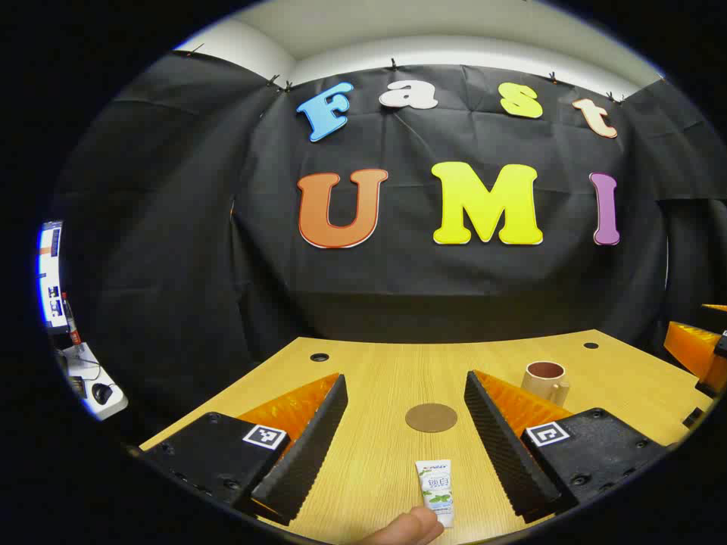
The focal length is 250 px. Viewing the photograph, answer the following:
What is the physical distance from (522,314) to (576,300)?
0.719ft

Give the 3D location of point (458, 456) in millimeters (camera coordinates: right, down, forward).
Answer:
(118, 298, 229)

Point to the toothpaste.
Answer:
(435, 481)

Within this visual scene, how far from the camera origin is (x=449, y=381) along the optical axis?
1.485ft

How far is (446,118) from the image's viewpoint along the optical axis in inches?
25.34

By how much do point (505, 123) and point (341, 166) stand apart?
609 millimetres

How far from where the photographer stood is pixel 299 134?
2.407ft

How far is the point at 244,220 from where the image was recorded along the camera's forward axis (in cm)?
70.6

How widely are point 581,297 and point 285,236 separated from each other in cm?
98.7

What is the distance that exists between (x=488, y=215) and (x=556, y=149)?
1.506 feet

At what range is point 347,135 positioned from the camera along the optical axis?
0.706 meters

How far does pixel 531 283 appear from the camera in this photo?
59.1 centimetres

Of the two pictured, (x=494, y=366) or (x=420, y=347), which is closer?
(x=494, y=366)

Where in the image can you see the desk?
(373,469)

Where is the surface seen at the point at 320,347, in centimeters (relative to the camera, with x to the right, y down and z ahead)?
(-13.3, 24.8, 67.8)

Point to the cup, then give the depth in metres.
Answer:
(546, 381), 0.252 metres

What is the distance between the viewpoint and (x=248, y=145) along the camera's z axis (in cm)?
72.2

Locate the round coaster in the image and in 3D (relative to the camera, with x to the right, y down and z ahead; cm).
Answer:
[431, 417], at (10.5, 28.5, 33.7)

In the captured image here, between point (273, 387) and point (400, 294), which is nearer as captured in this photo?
point (273, 387)

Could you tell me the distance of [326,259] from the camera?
708 mm
